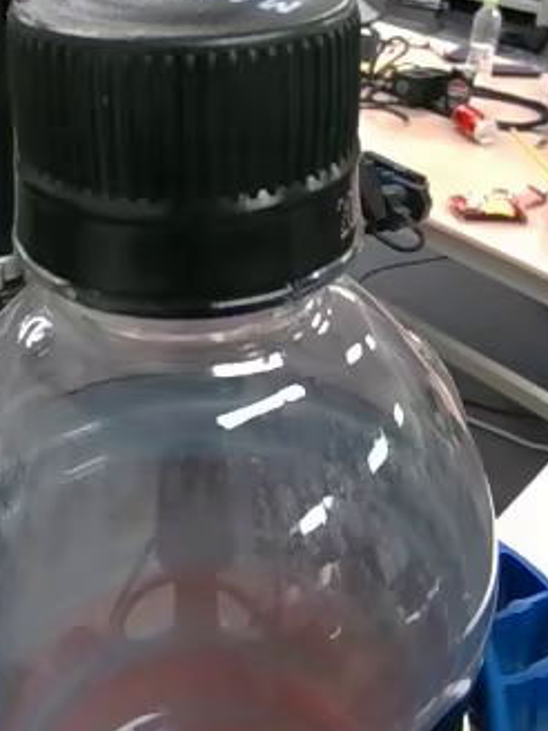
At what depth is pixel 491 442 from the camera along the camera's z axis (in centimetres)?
221.1

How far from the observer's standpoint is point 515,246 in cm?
134.8

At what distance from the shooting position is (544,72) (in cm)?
225.6

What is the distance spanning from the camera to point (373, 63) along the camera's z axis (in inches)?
84.12

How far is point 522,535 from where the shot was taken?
2.230 feet
